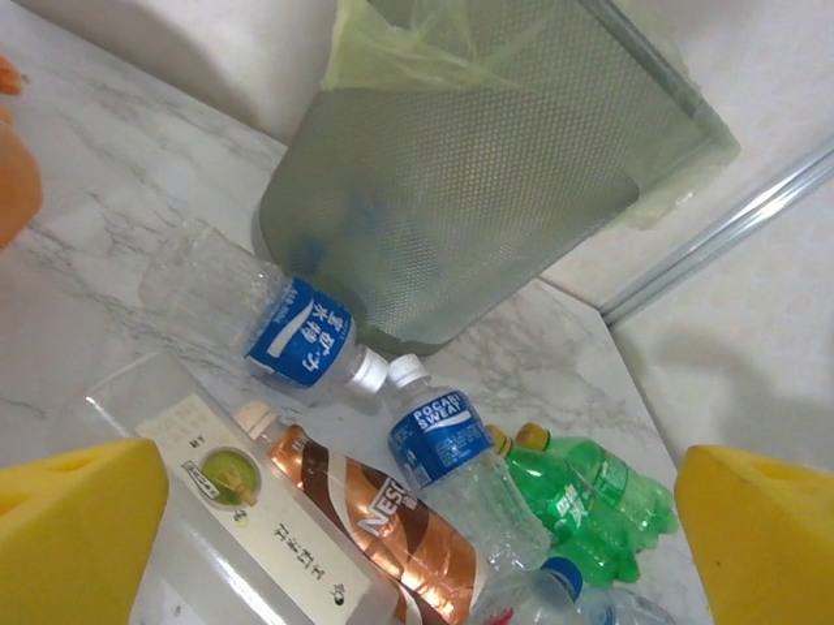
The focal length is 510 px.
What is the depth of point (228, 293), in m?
0.298
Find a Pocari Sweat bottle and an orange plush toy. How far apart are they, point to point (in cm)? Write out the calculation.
Pocari Sweat bottle: pixel (438, 439), depth ≈ 33.4 cm
Orange plush toy: pixel (21, 195), depth ≈ 24.0 cm
Difference across the image ≈ 24.5 cm
Depth difference = 33.4 − 24.0 = 9.4 cm
Straight-line distance = √(difference across the image² + depth difference²) = √(24.5² + 9.4²) = 26.2 cm
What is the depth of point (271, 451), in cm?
27.6
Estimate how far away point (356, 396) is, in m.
0.384
